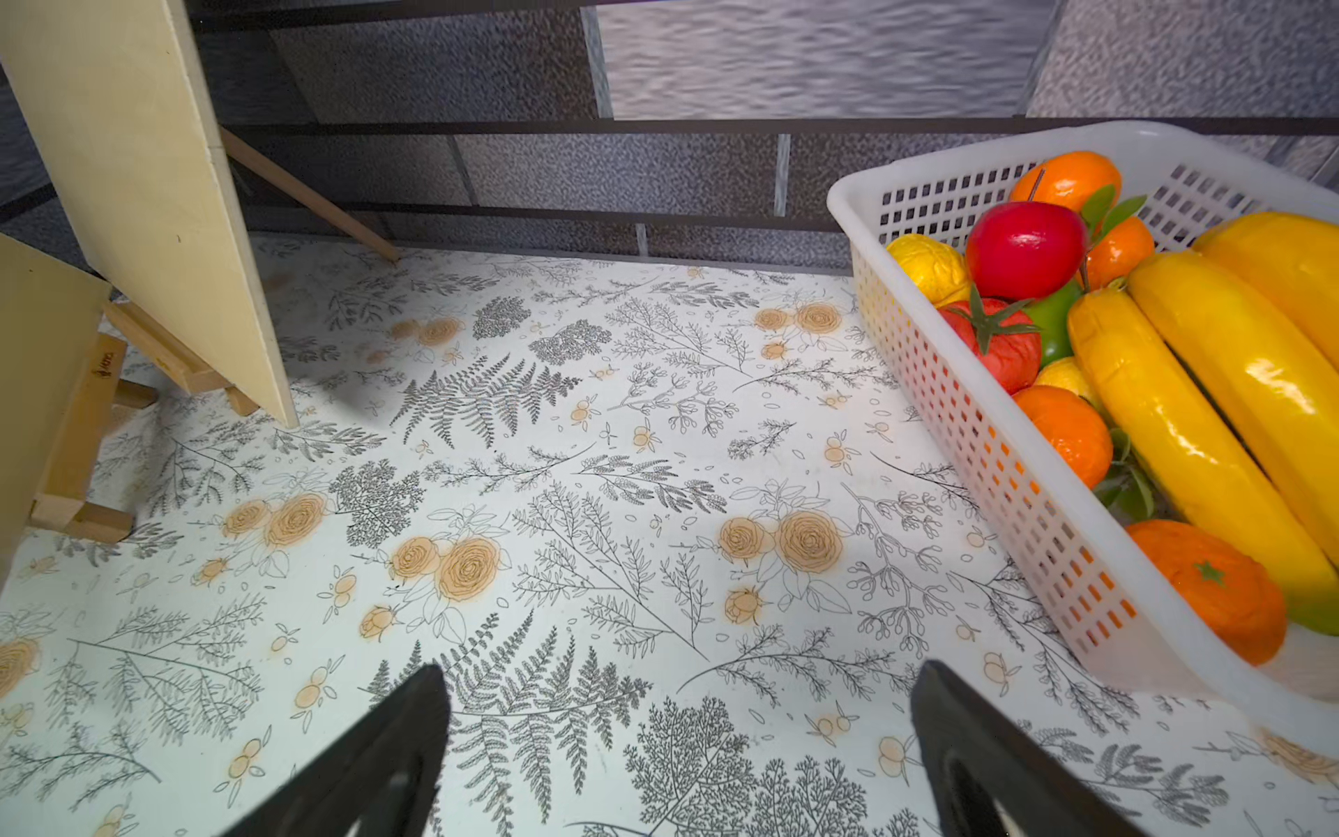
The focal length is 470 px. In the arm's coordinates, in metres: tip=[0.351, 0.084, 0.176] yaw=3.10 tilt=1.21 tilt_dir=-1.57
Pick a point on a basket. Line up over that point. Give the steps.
Basket: pixel (1132, 629)
Going straight down, the gripper lands at: (713, 798)
Error right in the image: about 0.167 m
Error up in the image: about 0.043 m
Image right, in the arm's axes = (cos(yaw), sin(yaw)) = (cos(3.10), sin(3.10)) = (-0.999, 0.042)
Image up, in the arm's axes = (-sin(yaw), cos(yaw)) = (-0.042, -0.999)
Move = error right * image right + error up * image up = 0.167 * (-0.999, 0.042) + 0.043 * (-0.042, -0.999) = (-0.169, -0.036) m
New position = tip + move = (0.351, 0.084) + (-0.169, -0.036) = (0.182, 0.048) m
Length of the move = sqrt((-0.169)^2 + (-0.036)^2) = 0.173 m
Lined up before the move (within 0.02 m)? 0.173 >= 0.02, so no
